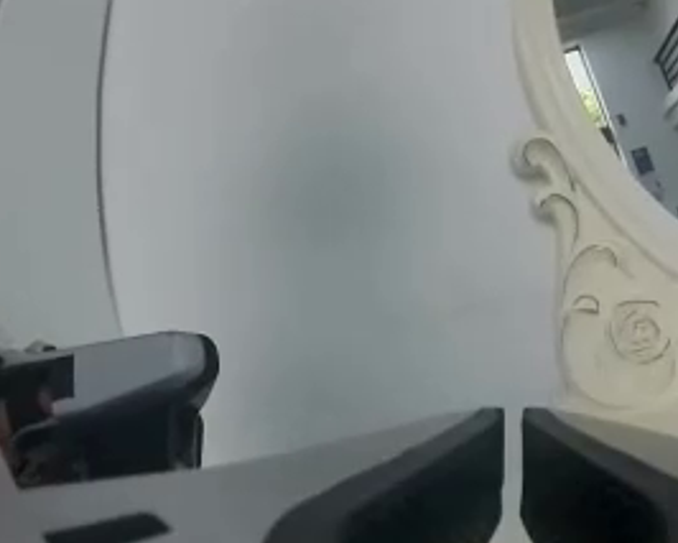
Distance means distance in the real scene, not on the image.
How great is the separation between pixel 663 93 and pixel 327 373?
56.7cm

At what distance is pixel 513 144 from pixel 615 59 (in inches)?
6.70

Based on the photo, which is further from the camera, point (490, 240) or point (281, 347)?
point (281, 347)

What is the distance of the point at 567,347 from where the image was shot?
0.339 metres

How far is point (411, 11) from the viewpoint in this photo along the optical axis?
1.472 feet

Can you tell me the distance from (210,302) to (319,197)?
0.805ft

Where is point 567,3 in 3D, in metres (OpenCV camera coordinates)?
(0.240, -0.317, 0.326)

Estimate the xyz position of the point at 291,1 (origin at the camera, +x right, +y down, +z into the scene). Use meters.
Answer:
(-0.104, -0.406, 0.545)

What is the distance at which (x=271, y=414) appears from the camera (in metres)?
0.587

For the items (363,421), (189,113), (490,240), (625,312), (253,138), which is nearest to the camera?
(625,312)

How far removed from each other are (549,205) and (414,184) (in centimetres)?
17.2

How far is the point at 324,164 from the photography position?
0.519m

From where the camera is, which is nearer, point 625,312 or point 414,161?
point 625,312

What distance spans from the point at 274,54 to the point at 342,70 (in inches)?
5.12

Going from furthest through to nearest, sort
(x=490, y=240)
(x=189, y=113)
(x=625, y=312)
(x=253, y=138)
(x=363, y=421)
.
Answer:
1. (x=189, y=113)
2. (x=253, y=138)
3. (x=363, y=421)
4. (x=490, y=240)
5. (x=625, y=312)

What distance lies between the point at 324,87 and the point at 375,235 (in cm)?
21.9

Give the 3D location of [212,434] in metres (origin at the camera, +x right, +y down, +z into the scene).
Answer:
(-0.213, 0.259, 0.652)

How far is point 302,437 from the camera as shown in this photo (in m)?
0.565

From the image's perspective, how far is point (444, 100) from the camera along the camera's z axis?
0.434m

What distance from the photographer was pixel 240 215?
59.2cm

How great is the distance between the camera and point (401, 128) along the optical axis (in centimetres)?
46.5

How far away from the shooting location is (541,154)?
1.113 ft

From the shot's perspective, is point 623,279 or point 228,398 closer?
point 623,279
